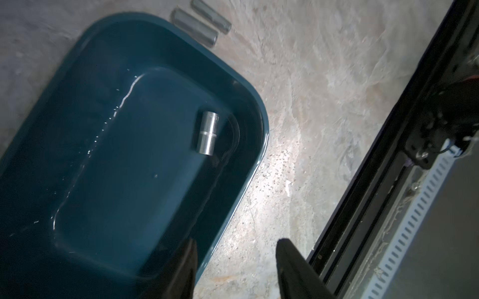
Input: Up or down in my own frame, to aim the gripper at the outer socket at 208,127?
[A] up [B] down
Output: A
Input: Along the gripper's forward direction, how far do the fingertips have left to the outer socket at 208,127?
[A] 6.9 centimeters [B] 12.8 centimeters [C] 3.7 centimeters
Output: B
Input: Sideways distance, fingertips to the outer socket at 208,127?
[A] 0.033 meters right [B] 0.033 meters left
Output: B
